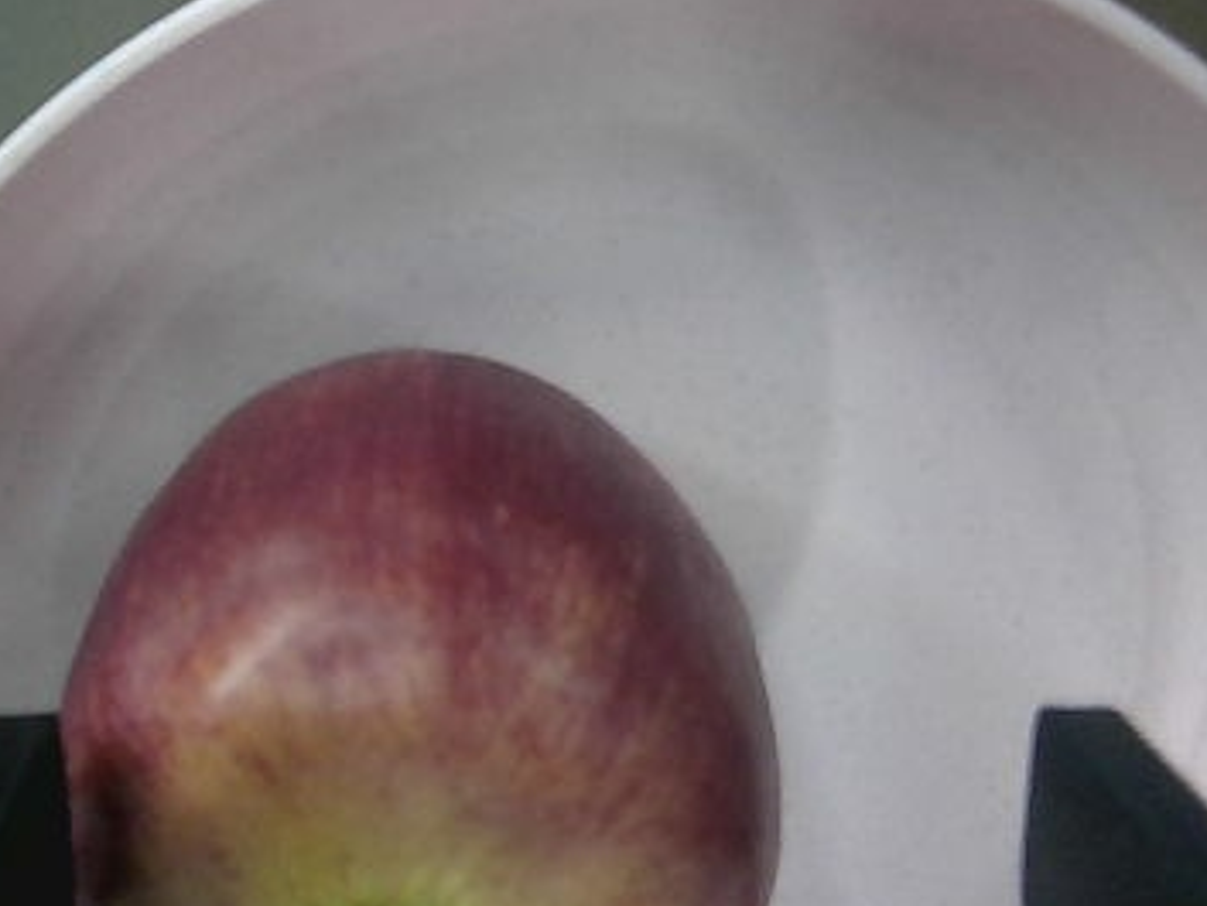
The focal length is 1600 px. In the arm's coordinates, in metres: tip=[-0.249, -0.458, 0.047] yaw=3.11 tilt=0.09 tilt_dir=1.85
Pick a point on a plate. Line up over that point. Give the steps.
Plate: pixel (1017, 415)
Where the gripper would land: (542, 758)
Gap right in the image ≈ 0.062 m
Gap up in the image ≈ 0.019 m
Image right, in the arm's axes = (cos(yaw), sin(yaw)) = (cos(3.11), sin(3.11)) = (-1.000, 0.032)
Image up, in the arm's axes = (-sin(yaw), cos(yaw)) = (-0.032, -1.000)
Move = gap right × image right + gap up × image up = 0.062 × (-1.000, 0.032) + 0.019 × (-0.032, -1.000) = (-0.063, -0.017) m
Target = tip + move = (-0.249, -0.458) + (-0.063, -0.017) = (-0.312, -0.475) m
Length of the move = √((-0.063)² + (-0.017)²) = 0.065 m
Lined up before moving (within 0.02 m)? 0.065 ≥ 0.02, so no
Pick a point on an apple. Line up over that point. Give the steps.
Apple: pixel (418, 753)
Where the gripper would land: (542, 758)
Gap right in the image ≈ -0.012 m
Gap up in the image ≈ 0.013 m
Image right, in the arm's axes = (cos(yaw), sin(yaw)) = (cos(3.11), sin(3.11)) = (-1.000, 0.032)
Image up, in the arm's axes = (-sin(yaw), cos(yaw)) = (-0.032, -1.000)
Move = gap right × image right + gap up × image up = -0.012 × (-1.000, 0.032) + 0.013 × (-0.032, -1.000) = (0.012, -0.013) m
Target = tip + move = (-0.249, -0.458) + (0.012, -0.013) = (-0.237, -0.471) m
Length of the move = √(0.012² + (-0.013)²) = 0.018 m
Lined up before moving (within 0.02 m)? 0.018 < 0.02, so yes
